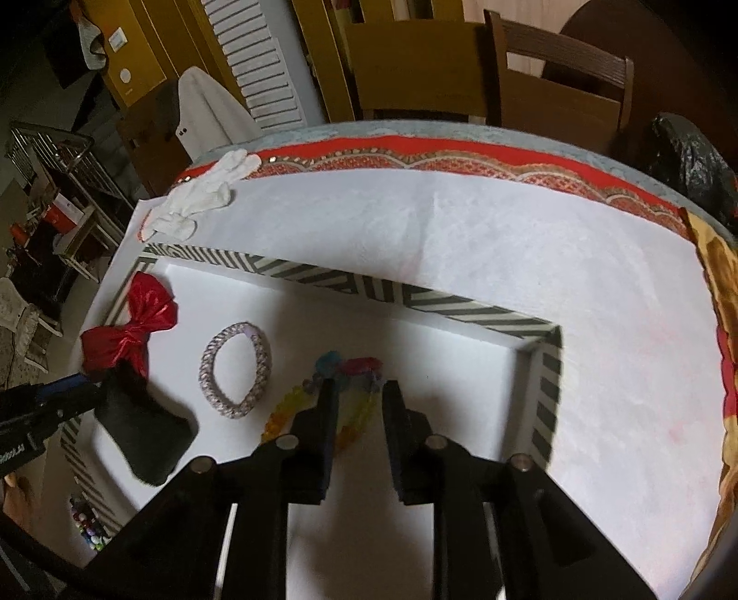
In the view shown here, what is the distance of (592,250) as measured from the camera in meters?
0.16

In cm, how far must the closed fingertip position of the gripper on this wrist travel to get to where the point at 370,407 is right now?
1.9

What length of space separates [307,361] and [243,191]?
224 mm

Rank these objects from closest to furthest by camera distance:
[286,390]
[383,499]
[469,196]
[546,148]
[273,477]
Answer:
1. [273,477]
2. [383,499]
3. [286,390]
4. [469,196]
5. [546,148]

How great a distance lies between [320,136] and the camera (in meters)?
0.31

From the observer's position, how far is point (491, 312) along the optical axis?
122mm

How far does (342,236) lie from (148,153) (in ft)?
3.15

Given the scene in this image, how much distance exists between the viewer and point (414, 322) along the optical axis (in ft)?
0.52

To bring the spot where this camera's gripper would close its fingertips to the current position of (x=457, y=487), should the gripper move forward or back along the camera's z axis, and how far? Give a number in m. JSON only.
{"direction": "back", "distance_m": 0.071}

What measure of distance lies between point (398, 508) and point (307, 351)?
0.10 meters

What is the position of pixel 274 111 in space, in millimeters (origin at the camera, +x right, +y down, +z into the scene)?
(-272, -672, 727)

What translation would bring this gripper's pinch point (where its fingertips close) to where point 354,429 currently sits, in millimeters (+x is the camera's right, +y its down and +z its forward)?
(-2, 22, 9)

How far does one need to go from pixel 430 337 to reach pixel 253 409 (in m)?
0.11

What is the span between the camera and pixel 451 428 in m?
0.13

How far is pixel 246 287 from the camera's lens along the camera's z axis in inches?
7.88

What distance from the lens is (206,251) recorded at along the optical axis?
0.602 feet

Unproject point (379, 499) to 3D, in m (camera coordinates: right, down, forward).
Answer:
(0.012, 0.093, 0.121)

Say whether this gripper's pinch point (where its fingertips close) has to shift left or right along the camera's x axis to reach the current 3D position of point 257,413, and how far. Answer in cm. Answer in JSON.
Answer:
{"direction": "left", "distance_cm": 6.0}

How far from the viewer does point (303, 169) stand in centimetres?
27.4

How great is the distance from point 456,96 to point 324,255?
641mm

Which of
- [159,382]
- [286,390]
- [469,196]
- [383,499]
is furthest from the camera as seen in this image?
[469,196]

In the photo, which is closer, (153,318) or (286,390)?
(286,390)

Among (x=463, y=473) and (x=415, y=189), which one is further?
(x=415, y=189)

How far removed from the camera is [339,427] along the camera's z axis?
142mm

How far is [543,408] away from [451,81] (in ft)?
2.39

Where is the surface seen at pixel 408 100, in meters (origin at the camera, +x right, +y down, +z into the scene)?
(0.135, -0.555, 0.568)

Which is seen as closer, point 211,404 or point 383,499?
point 383,499
